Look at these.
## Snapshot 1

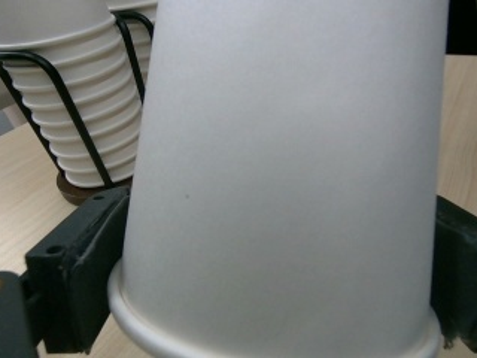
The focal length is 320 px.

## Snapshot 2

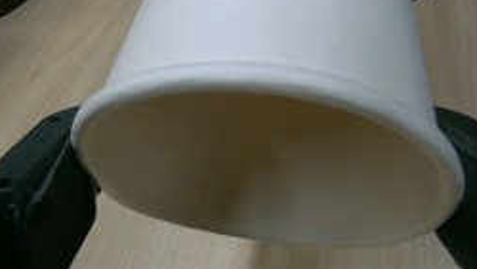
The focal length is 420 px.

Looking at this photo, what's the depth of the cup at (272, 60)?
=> 5.7 centimeters.
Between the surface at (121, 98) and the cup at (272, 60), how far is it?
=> 2.4 centimeters.
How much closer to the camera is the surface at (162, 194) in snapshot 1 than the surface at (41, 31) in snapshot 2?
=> 21.0 centimeters.
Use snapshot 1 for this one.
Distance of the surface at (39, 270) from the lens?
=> 6.4 centimeters.
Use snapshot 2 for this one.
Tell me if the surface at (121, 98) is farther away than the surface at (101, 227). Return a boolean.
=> False
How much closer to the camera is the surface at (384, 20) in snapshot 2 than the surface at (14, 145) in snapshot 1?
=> 33.4 centimeters.
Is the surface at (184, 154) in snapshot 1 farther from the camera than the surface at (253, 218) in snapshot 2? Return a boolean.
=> False
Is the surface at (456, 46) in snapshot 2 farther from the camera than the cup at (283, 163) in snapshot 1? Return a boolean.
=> True
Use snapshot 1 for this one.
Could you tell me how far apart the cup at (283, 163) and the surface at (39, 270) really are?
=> 5.3 centimeters.
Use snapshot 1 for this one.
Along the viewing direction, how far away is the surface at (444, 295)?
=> 7.5 centimeters.
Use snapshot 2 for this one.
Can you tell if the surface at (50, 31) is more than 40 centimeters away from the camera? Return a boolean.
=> False
